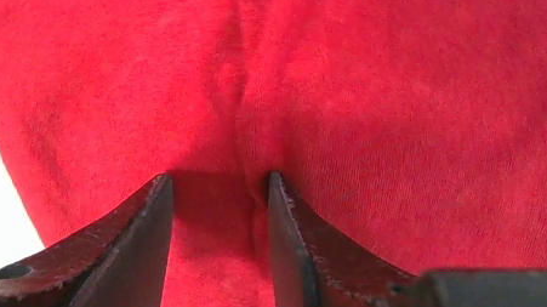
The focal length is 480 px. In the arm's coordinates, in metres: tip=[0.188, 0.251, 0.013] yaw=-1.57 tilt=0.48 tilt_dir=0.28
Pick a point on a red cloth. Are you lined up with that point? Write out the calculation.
Red cloth: at (375, 21)
Spot straight below the gripper: (218, 187)
Error right in the picture ≈ 0.043 m
Error up in the picture ≈ 0.051 m
Picture right, in the arm's axes = (cos(yaw), sin(yaw)) = (cos(-1.57), sin(-1.57)) = (0.001, -1.000)
Picture up, in the arm's axes = (-sin(yaw), cos(yaw)) = (1.000, 0.001)
Move = error right × picture right + error up × picture up = 0.043 × (0.001, -1.000) + 0.051 × (1.000, 0.001) = (0.051, -0.043) m
New position = tip + move = (0.188, 0.251) + (0.051, -0.043) = (0.239, 0.208) m
Distance to move = √(0.051² + (-0.043)²) = 0.067 m
Lined up (within 0.02 m)? 0.067 ≥ 0.02, so no
